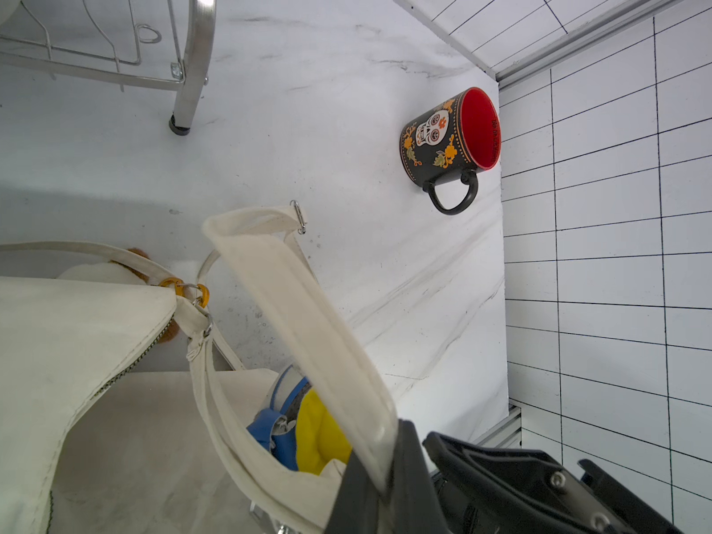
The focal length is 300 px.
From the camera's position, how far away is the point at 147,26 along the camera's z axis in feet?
0.867

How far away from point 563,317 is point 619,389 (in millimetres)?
144

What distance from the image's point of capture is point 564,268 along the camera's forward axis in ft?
1.915

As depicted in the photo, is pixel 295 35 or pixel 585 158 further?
pixel 585 158

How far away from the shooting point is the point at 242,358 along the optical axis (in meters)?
0.311

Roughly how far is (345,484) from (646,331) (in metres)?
0.655

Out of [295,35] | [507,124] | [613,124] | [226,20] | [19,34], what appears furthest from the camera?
[507,124]

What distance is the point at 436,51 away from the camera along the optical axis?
51.9 cm

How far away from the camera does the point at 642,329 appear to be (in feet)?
1.601

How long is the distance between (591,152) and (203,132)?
65.1 cm

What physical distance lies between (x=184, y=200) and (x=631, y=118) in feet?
2.312

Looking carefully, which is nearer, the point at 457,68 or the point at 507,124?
the point at 457,68

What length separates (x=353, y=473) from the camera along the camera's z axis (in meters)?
0.070

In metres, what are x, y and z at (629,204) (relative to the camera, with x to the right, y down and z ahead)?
(0.484, -0.104, 0.502)

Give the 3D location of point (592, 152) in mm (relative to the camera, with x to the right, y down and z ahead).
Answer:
(453, -204, 547)

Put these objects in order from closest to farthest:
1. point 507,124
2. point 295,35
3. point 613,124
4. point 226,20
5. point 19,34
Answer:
point 19,34 < point 226,20 < point 295,35 < point 613,124 < point 507,124

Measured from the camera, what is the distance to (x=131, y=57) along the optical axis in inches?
10.34

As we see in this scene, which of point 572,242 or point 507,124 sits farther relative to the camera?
point 507,124

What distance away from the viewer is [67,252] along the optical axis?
0.781ft

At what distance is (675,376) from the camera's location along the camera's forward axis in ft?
1.494

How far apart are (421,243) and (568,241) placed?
33.6 centimetres

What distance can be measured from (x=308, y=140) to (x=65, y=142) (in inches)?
8.23

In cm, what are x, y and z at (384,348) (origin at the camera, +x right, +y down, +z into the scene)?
(4.3, 11.0, 42.8)
